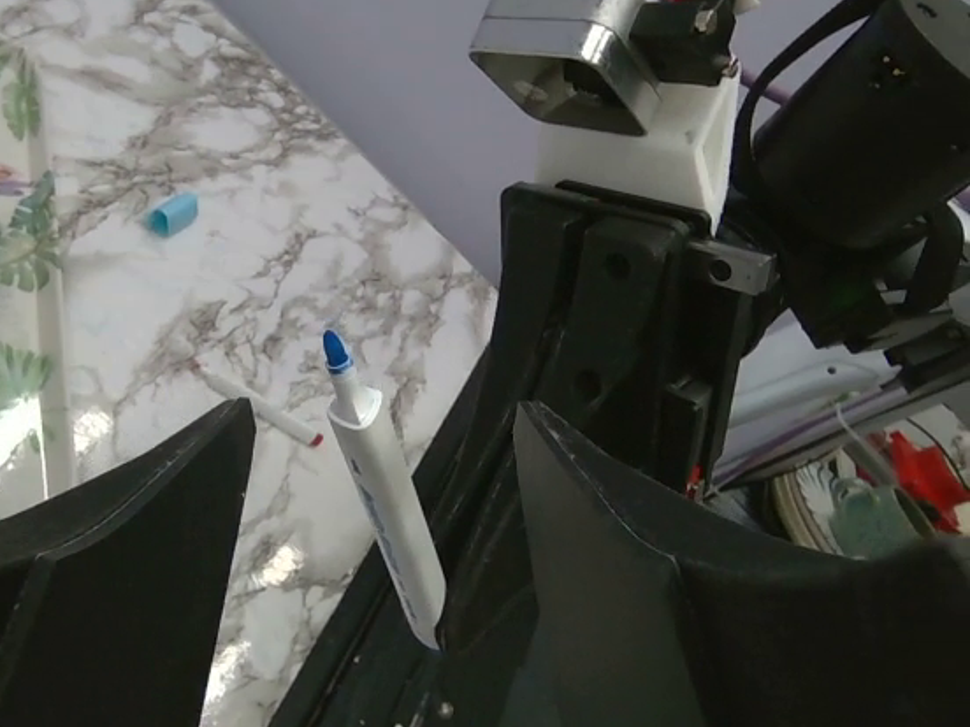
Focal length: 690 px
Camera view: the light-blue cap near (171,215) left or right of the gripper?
left
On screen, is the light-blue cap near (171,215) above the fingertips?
yes
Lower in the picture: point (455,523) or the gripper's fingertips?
point (455,523)
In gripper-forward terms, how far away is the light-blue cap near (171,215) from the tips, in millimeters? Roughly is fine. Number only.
325
